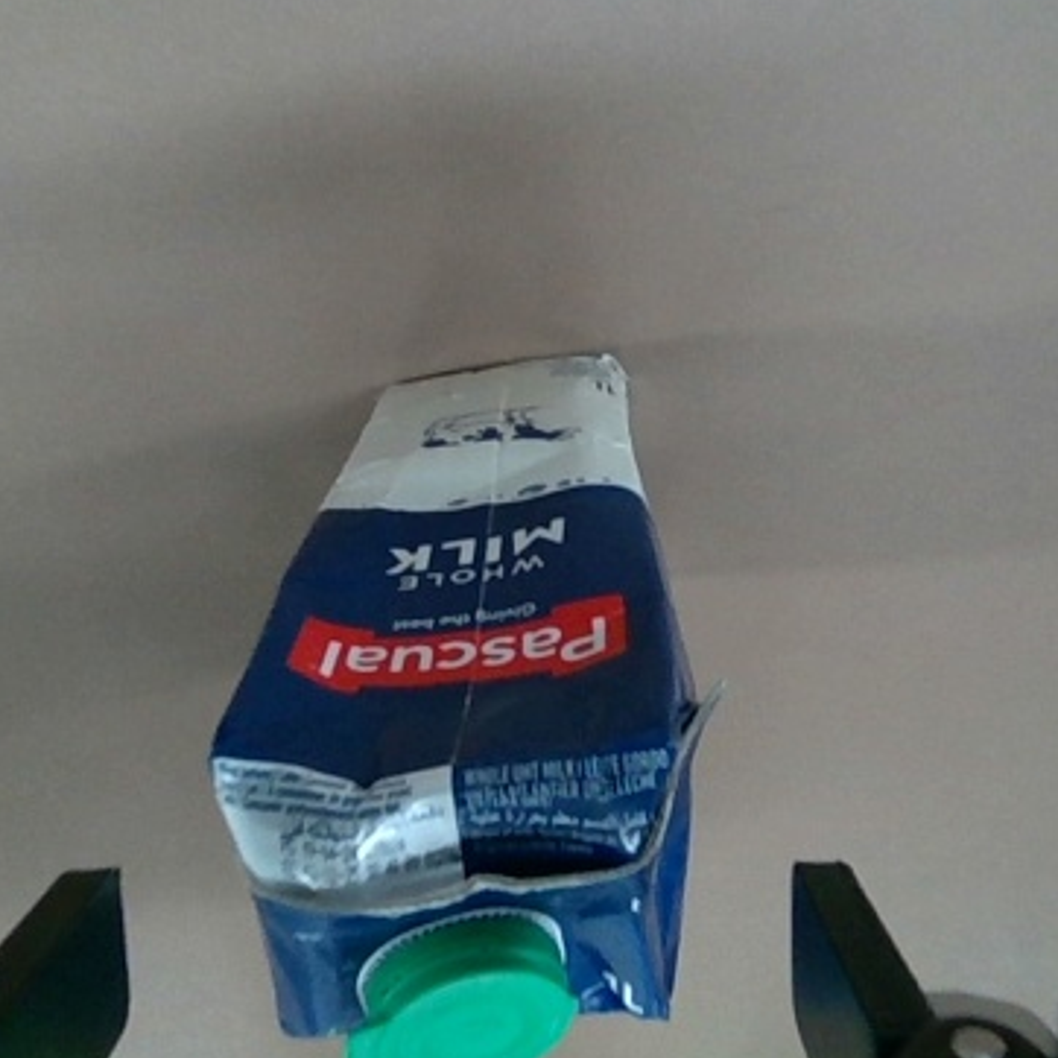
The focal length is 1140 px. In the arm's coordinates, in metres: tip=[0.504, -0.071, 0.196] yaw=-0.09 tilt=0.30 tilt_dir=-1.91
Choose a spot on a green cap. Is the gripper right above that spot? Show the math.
Green cap: at (472, 1001)
Where the gripper would land: (458, 883)
Offset right in the picture ≈ 0.002 m
Offset up in the picture ≈ -0.012 m
Picture right, in the arm's axes = (cos(yaw), sin(yaw)) = (cos(-0.09), sin(-0.09)) = (0.996, -0.090)
Picture up, in the arm's axes = (-sin(yaw), cos(yaw)) = (0.090, 0.996)
Move = offset right × picture right + offset up × picture up = 0.002 × (0.996, -0.090) + (-0.012) × (0.090, 0.996) = (0.001, -0.012) m
Target = tip + move = (0.504, -0.071) + (0.001, -0.012) = (0.505, -0.083) m
Distance to move = √(0.001² + (-0.012)²) = 0.012 m
Lined up (within 0.02 m)? 0.012 < 0.02, so yes
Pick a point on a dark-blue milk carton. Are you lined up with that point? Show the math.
Dark-blue milk carton: at (457, 732)
Where the gripper would land: (458, 883)
Offset right in the picture ≈ -0.001 m
Offset up in the picture ≈ 0.021 m
Picture right, in the arm's axes = (cos(yaw), sin(yaw)) = (cos(-0.09), sin(-0.09)) = (0.996, -0.090)
Picture up, in the arm's axes = (-sin(yaw), cos(yaw)) = (0.090, 0.996)
Move = offset right × picture right + offset up × picture up = -0.001 × (0.996, -0.090) + 0.021 × (0.090, 0.996) = (0.001, 0.021) m
Target = tip + move = (0.504, -0.071) + (0.001, 0.021) = (0.505, -0.050) m
Distance to move = √(0.001² + 0.021²) = 0.021 m
Lined up (within 0.02 m)? 0.021 ≥ 0.02, so no
